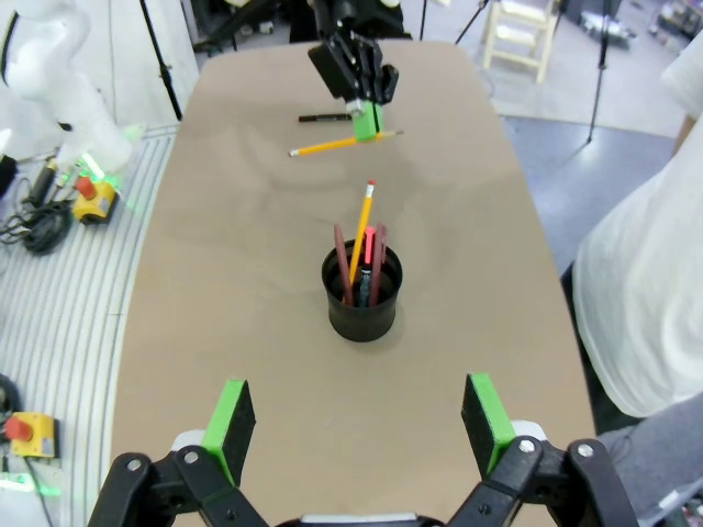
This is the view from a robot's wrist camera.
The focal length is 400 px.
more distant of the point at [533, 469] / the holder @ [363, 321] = The holder @ [363, 321]
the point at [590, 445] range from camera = 3.4 inches
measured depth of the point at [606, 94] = 86.6 inches
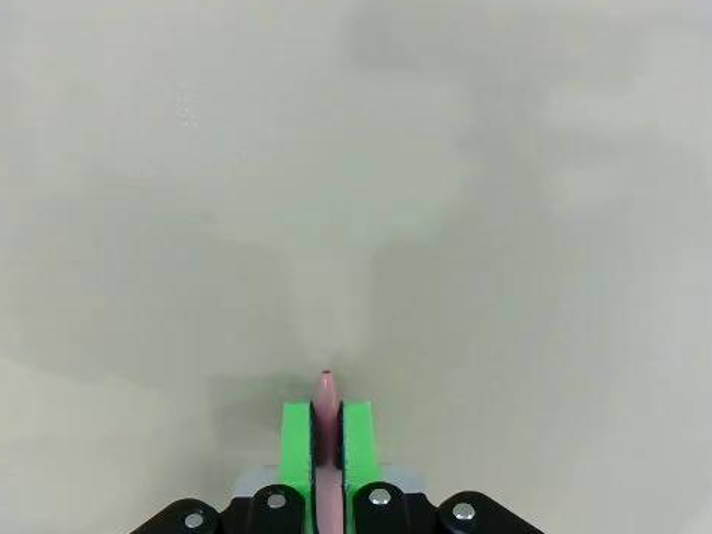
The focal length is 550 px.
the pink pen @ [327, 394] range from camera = 6.3 inches
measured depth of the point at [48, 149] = 5.4 inches
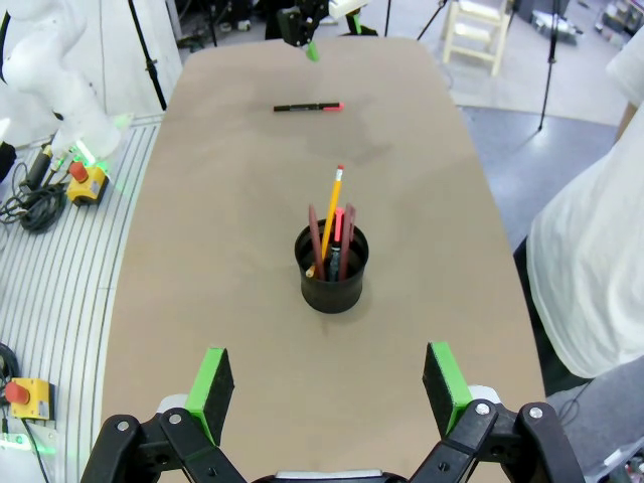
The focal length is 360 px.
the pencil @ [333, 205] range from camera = 16.3 inches
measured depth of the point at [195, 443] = 3.2 inches
